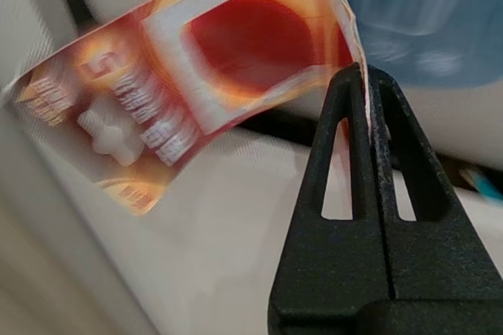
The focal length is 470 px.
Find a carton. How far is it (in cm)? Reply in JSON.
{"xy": [186, 65], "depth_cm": 17.1}
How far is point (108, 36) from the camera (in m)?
0.163
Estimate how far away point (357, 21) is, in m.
0.157
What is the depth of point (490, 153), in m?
0.203
